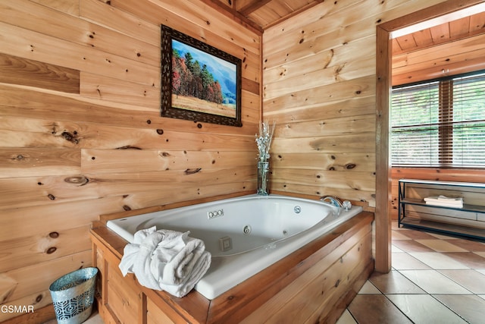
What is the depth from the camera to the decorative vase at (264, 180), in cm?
220.5
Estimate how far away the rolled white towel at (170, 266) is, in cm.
71.7
